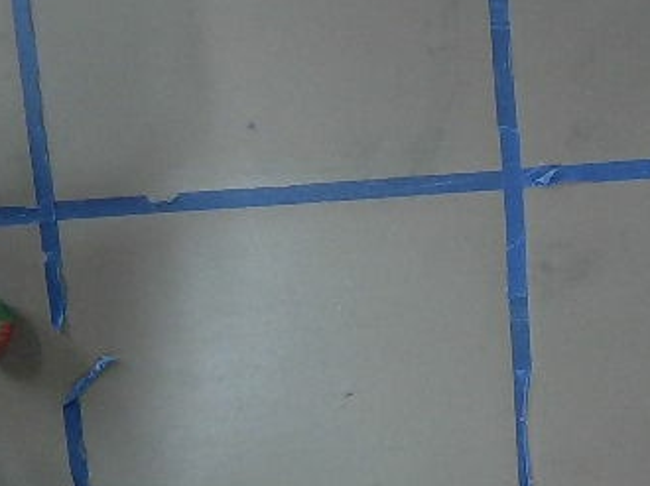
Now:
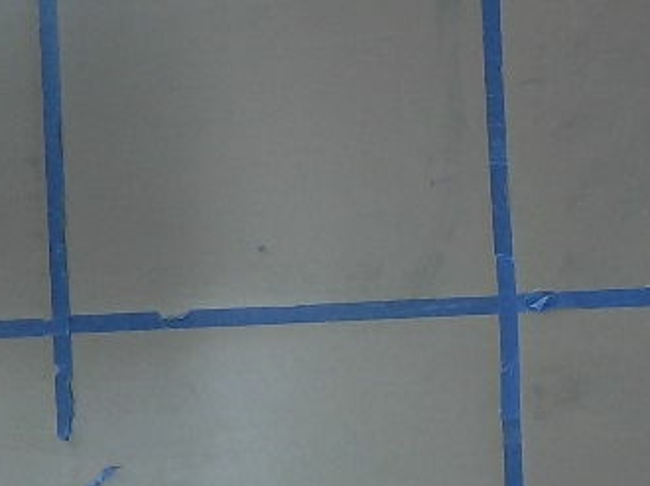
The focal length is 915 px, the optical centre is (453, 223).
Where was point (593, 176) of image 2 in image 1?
[603, 39]
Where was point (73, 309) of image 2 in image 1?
[58, 195]
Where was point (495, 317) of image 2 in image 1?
[499, 193]
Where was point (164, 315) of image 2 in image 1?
[152, 199]
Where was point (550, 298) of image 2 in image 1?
[557, 171]
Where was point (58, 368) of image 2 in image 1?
[46, 256]
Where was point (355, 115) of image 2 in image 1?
out of view
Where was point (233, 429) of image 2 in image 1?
[231, 315]
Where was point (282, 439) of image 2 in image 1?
[282, 324]
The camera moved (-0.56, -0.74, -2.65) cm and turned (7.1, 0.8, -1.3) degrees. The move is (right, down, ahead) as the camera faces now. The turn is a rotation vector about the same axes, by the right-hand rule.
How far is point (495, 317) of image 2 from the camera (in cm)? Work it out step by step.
Same point in image 1: (499, 193)
Lens distortion: small
Without the rotation = (499, 193) rotated by (-7.1, -0.8, 1.3) degrees = (486, 308)
Disparity in x = 486 − 495 = -9 px, too small to triangulate
Depth ≈ 48.4 cm
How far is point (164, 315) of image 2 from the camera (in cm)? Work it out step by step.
Same point in image 1: (152, 199)
Lens distortion: small
Without the rotation = (152, 199) rotated by (-7.1, -0.8, 1.3) degrees = (136, 306)
Disparity in x = 136 − 164 = -28 px
Pixels from centre = 136 − 453 = -317 px
Depth = (focal length × move right − pixels from centre × move ahead) ÷ disparity = (915 × (-0.56) − (-317) × (-2.65)) ÷ (-28) = (-512.4 − 840.05) ÷ (-28) = -1352.45 ÷ (-28) = 48.3 cm
